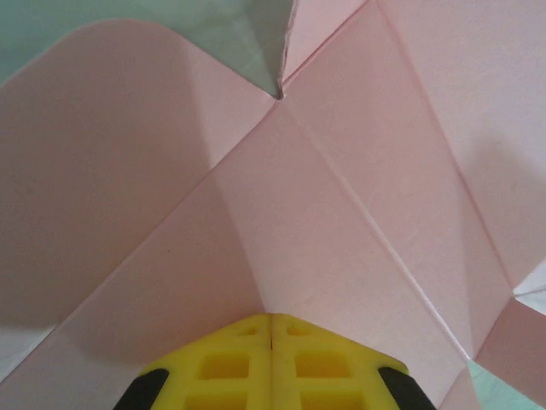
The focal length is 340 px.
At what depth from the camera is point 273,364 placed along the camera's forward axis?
6.4 cm

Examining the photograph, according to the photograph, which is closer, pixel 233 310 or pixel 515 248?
pixel 233 310

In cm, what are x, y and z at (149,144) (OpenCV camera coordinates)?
(-2.5, -1.3, 7.2)

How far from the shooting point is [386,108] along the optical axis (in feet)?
0.325

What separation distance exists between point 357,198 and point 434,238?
0.131 ft

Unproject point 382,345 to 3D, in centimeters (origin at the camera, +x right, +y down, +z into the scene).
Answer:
(3.9, 4.8, 11.4)

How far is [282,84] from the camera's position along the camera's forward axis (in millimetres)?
82

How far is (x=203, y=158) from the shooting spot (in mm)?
78

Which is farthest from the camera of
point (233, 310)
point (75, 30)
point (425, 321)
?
point (425, 321)

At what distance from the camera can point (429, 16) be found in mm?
100

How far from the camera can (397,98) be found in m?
0.101

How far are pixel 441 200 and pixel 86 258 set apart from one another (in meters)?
0.110

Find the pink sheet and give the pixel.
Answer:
(341,171)

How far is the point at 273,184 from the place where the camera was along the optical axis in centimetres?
8.6

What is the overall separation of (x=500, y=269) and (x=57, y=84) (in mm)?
162

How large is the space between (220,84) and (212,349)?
0.058m

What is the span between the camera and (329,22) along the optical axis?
0.278 feet

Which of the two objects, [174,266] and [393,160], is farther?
[393,160]
